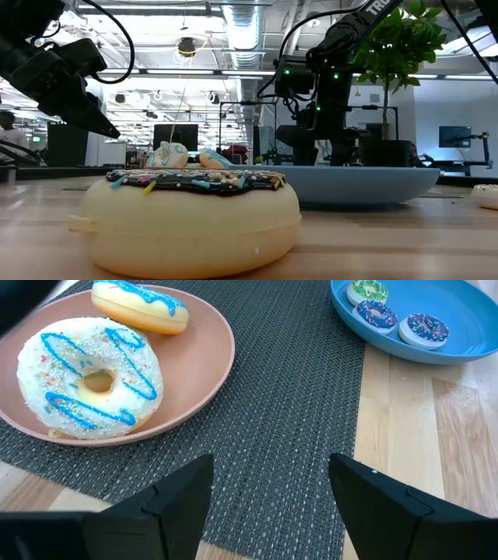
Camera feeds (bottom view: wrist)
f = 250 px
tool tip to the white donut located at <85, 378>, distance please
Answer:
Around 0.133 metres, I'd say.
